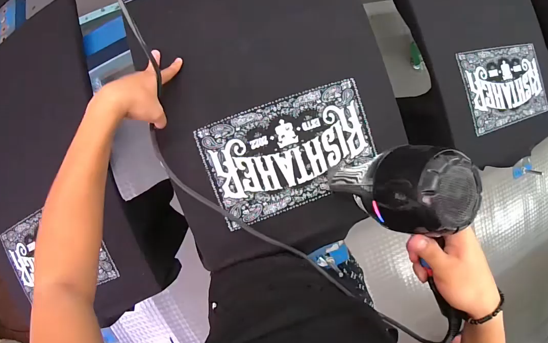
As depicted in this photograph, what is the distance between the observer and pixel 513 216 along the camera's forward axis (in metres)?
1.485

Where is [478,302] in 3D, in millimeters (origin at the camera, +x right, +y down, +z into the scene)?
(192, 123, 233)

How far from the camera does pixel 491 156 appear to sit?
1.822 feet

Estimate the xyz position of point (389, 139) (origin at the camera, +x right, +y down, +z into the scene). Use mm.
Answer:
(198, -58, 519)

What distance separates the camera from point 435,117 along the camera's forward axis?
22.73 inches

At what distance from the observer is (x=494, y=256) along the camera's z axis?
149.7 cm

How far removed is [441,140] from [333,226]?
28.5 cm

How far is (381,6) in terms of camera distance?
1.227 m

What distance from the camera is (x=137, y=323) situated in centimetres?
133.1

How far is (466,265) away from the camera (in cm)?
24.3

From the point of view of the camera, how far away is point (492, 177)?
1450 mm

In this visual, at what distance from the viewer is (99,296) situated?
50.3cm

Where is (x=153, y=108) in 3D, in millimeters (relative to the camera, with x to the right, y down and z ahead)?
(-160, -84, 389)
